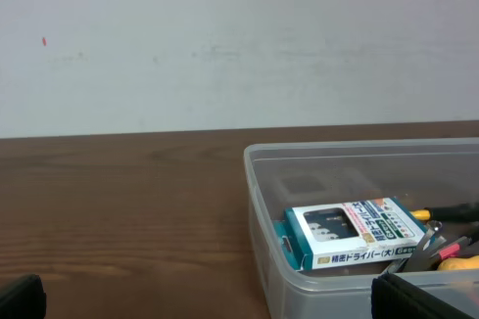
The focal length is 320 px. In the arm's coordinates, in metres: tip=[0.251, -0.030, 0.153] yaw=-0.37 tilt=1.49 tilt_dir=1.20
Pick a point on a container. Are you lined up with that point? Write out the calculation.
Container: at (447, 171)
Going straight down, the gripper lands: below the image
Error right in the image ≈ 0.276 m
Error up in the image ≈ 0.264 m
Image right, in the arm's axes = (cos(yaw), sin(yaw)) = (cos(-0.37), sin(-0.37)) = (0.932, -0.362)
Image up, in the arm's axes = (-sin(yaw), cos(yaw)) = (0.362, 0.932)
Move = error right × image right + error up × image up = 0.276 × (0.932, -0.362) + 0.264 × (0.362, 0.932) = (0.353, 0.146) m
New position = tip + move = (0.251, -0.030) + (0.353, 0.146) = (0.604, 0.116) m
Length of the move = √(0.353² + 0.146²) = 0.382 m
Lined up (within 0.02 m)? 0.382 ≥ 0.02, so no
